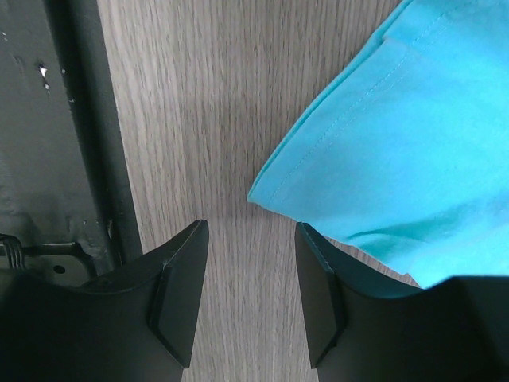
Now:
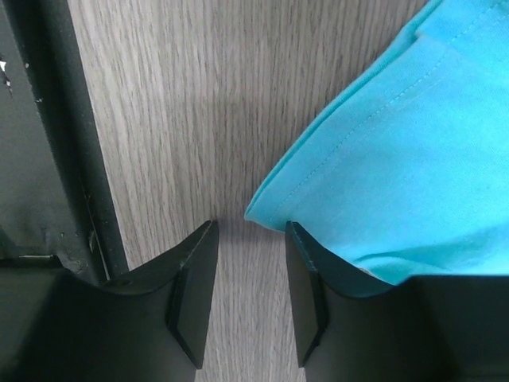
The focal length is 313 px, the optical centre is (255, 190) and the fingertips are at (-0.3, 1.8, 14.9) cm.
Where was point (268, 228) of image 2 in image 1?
[268, 209]
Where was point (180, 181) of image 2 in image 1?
[191, 168]
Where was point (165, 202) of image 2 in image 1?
[177, 189]
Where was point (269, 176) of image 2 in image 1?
[267, 161]
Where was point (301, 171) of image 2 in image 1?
[295, 156]
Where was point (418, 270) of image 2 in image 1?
[401, 244]
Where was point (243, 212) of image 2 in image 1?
[246, 196]
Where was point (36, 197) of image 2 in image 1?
[63, 187]
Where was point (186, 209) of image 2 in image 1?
[195, 195]
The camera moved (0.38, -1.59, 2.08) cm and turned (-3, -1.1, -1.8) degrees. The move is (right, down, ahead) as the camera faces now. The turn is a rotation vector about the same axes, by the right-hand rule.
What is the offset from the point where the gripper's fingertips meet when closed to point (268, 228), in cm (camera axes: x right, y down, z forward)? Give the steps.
Match in image 1: (268, 209)
Lens distortion: small
Without the rotation = (268, 209) rotated by (3, 1.1, 1.8) degrees = (274, 193)
Parallax in y = 193 − 228 = -35 px
Pixels from centre = 193 − 190 = 3 px
Depth = (focal length × move down − pixels from centre × move ahead) / parallax = (313 × (-1.59) − 3 × 2.08) / (-35) = (-497.67 − 6.24) / (-35) = -503.91 / (-35) = 14.4 cm
Right of the camera = (x − centre x) × depth / focal length = (268 − 255) × 14.4 / 313 = 0.6 cm
Down from the camera = (y − centre y) × depth / focal length = (228 − 190) × 14.4 / 313 = 1.7 cm
From the fingertips = (right, down, depth) − fingertips = (0.6, 1.7, 14.4) − (-0.3, 1.8, 14.9) = (0.9, -0.1, -0.5) cm
Between the fingers? yes
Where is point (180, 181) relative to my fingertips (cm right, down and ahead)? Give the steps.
Match in image 1: (191, 168)
Lens distortion: small
Without the rotation = (191, 168) rotated by (3, 1.1, 1.8) degrees = (198, 150)
Parallax in y = 150 − 181 = -31 px
Pixels from centre = 150 − 190 = -40 px
Depth = (focal length × move down − pixels from centre × move ahead) / parallax = (313 × (-1.59) − (-40) × 2.08) / (-31) = (-497.67 − (-83.2)) / (-31) = -414.47 / (-31) = 13.4 cm
Right of the camera = (x − centre x) × depth / focal length = (180 − 255) × 13.4 / 313 = -3.2 cm
Down from the camera = (y − centre y) × depth / focal length = (181 − 190) × 13.4 / 313 = -0.4 cm
From the fingertips = (right, down, depth) − fingertips = (-3.2, -0.4, 13.4) − (-0.3, 1.8, 14.9) = (-2.9, -2.2, -1.5) cm
Between the fingers? no
